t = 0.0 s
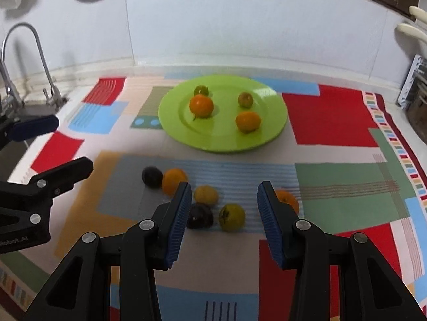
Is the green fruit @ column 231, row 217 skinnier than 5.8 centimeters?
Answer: Yep
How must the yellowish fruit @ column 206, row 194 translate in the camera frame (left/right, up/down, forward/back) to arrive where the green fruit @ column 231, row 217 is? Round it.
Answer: 3 centimeters to the right, 2 centimeters down, 2 centimeters back
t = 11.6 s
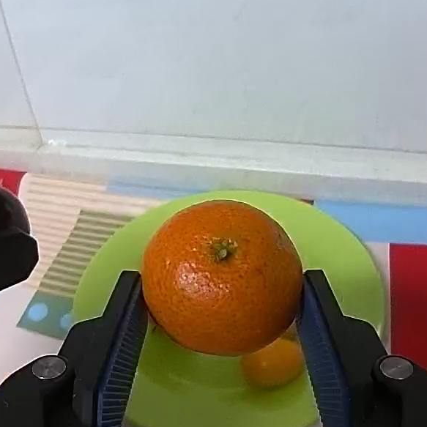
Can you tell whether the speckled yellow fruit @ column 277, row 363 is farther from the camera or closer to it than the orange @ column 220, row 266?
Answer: Farther
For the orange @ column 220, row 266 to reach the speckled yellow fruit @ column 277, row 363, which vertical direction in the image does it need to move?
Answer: Down
